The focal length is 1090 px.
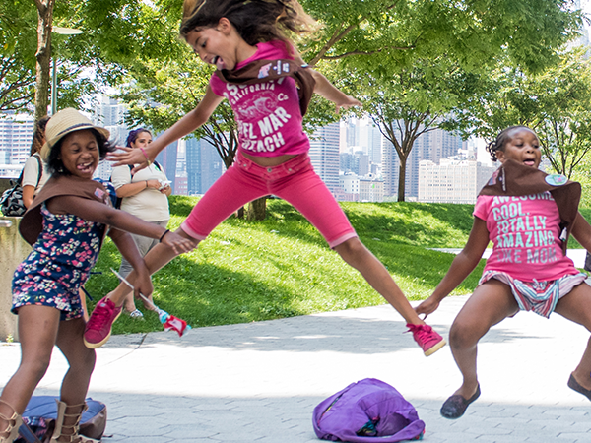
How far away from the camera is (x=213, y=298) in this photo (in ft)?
41.7

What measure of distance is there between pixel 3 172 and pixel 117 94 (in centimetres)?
1375

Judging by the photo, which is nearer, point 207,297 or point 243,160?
point 243,160

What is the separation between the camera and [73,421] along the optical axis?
483cm

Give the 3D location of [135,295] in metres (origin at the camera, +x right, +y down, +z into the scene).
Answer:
(-0.69, 0.33, 5.15)

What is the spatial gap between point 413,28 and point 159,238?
12561mm

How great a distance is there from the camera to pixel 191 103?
2881 cm

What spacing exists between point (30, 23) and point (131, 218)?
12857 millimetres

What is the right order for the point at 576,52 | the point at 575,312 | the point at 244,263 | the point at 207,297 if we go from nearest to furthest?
the point at 575,312 → the point at 207,297 → the point at 244,263 → the point at 576,52

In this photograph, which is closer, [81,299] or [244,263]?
[81,299]

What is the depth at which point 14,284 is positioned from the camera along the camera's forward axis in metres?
4.62

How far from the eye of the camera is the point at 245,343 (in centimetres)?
991

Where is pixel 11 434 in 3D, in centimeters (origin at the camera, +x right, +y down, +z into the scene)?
(-103, 80, 443)

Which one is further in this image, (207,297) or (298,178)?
(207,297)

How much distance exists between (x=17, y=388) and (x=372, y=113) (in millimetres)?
35792

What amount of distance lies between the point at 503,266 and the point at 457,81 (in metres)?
26.8

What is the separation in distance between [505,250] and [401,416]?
109 cm

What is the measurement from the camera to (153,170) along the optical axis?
862 centimetres

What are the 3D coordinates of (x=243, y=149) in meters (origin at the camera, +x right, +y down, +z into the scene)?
(-0.19, -0.29, 4.47)

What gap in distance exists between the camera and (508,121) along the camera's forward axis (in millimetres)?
34859

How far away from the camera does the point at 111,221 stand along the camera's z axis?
14.6 feet

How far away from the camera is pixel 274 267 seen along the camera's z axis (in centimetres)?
1524

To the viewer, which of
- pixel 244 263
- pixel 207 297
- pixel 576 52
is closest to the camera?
pixel 207 297
